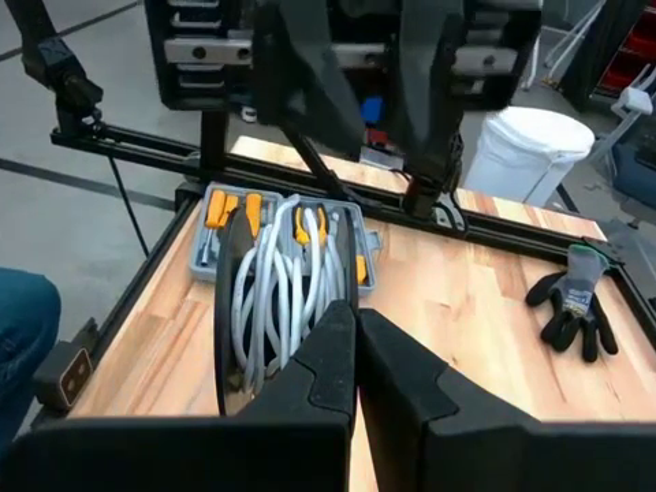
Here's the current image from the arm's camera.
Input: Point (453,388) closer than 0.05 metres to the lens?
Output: no
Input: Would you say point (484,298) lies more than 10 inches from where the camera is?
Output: yes
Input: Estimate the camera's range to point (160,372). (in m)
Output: It's roughly 0.46 metres from the lens.
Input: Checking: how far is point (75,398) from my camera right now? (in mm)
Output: I'd say 414 millimetres.
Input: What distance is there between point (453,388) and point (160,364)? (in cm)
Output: It's about 46 centimetres.
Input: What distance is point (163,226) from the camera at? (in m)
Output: Estimated at 1.75 metres.
